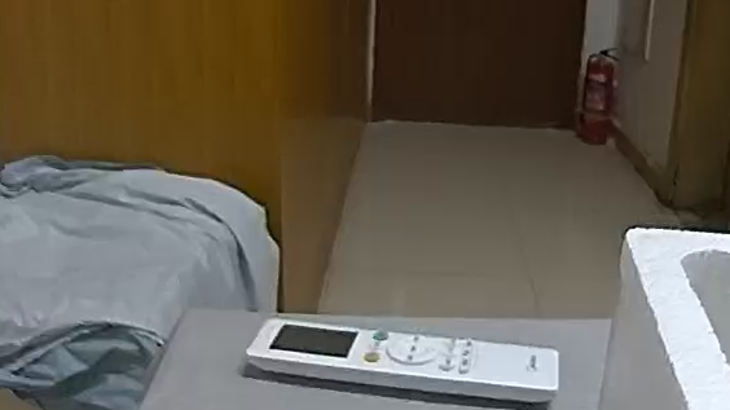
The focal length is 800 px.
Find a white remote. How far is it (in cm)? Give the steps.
Location: (404, 364)
Edge pixels: (250, 343), (558, 381)
Span in the image = √((558 - 250)² + (381 - 343)²) = 310 px
Actual span ≈ 19.3 cm
Depth = focal length · actual span / span in the image = 800 · 19.3 / 310 = 49.8 cm
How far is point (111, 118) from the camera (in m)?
1.383
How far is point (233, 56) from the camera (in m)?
1.354
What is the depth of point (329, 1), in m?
2.100
